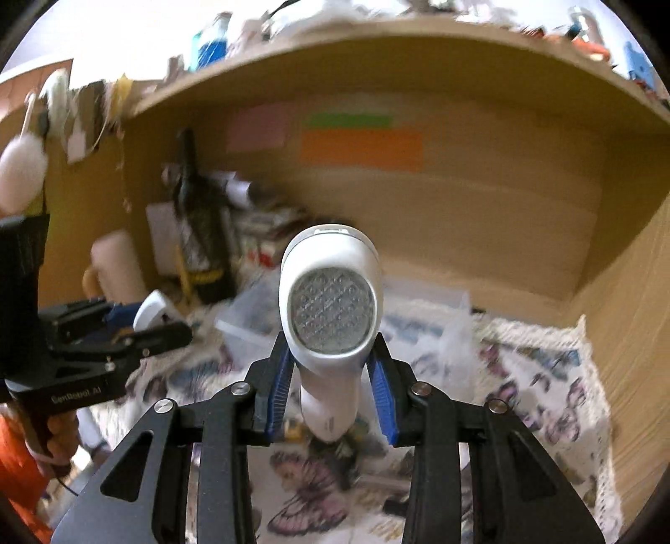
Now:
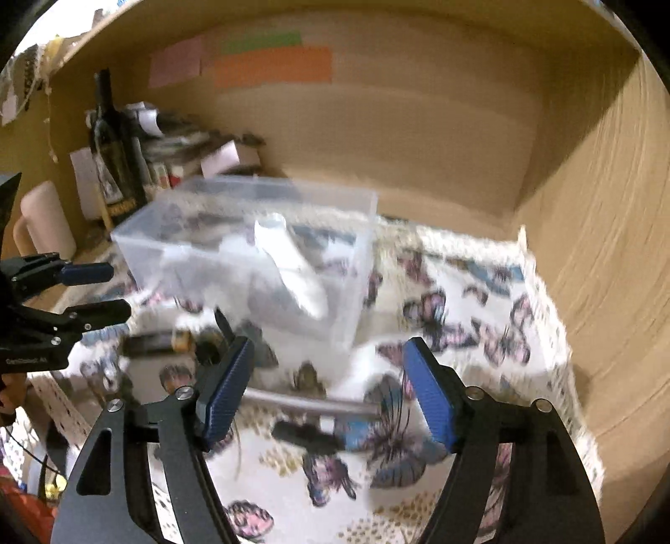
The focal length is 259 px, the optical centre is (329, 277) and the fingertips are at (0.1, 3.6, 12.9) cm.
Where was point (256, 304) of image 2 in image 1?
[362, 397]
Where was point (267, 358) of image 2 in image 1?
[376, 449]
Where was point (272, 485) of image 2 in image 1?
out of view
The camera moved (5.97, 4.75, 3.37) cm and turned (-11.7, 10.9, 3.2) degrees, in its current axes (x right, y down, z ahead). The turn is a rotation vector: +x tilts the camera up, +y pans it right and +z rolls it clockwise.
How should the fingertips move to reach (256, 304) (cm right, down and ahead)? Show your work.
In image 1: (362, 397)
Lens distortion: too large to triangulate
Depth by eye ≈ 20.6 cm
Right of the camera ≈ -6.0 cm
Down from the camera ≈ 2.2 cm
From the fingertips = (right, down, depth) - fingertips = (-6.0, 2.2, 20.6) - (0.1, 3.6, 12.9) = (-6.1, -1.4, 7.7) cm
If I closed now, would that point be between the fingertips? no
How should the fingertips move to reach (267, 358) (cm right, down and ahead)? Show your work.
In image 1: (376, 449)
Lens distortion: too large to triangulate
Depth by eye ≈ 19.7 cm
Right of the camera ≈ -4.9 cm
Down from the camera ≈ 6.5 cm
From the fingertips = (right, down, depth) - fingertips = (-4.9, 6.5, 19.7) - (0.1, 3.6, 12.9) = (-5.0, 2.9, 6.8) cm
If I closed now, would that point be between the fingertips? no
